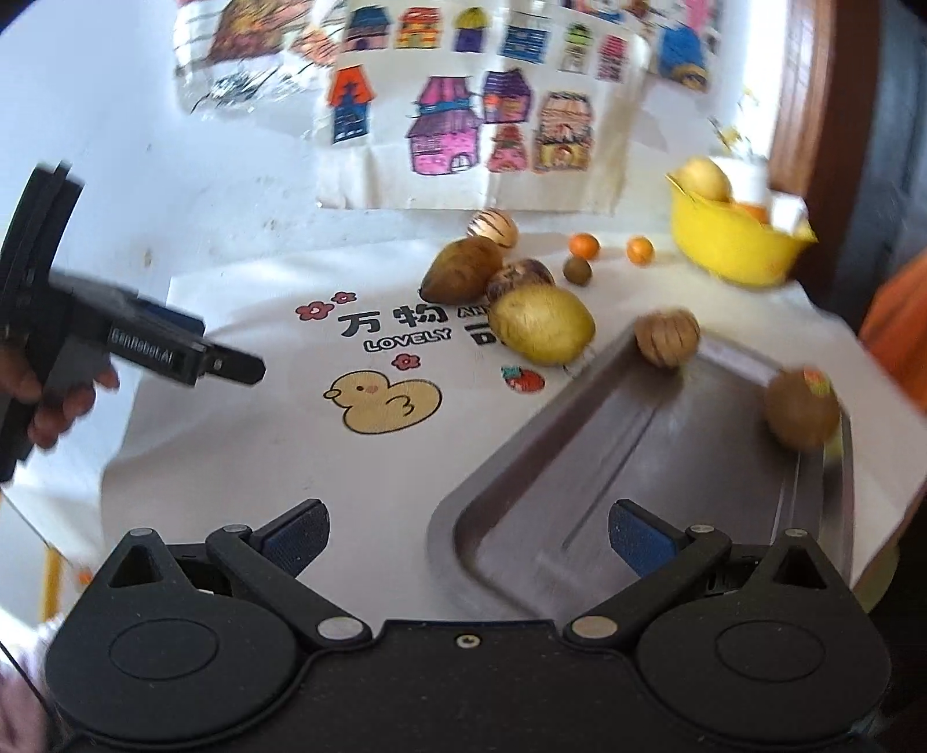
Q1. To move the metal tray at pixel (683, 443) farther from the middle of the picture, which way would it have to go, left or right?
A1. Right.

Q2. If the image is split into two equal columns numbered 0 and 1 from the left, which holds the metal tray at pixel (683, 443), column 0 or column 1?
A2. Column 1.

